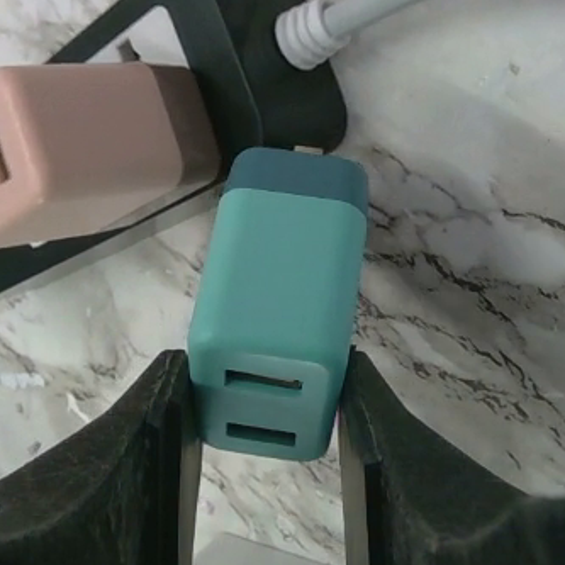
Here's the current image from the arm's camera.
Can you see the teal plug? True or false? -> true
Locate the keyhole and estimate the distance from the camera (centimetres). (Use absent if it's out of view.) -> absent
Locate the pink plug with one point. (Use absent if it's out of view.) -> [65, 175]
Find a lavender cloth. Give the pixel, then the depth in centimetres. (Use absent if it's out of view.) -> absent
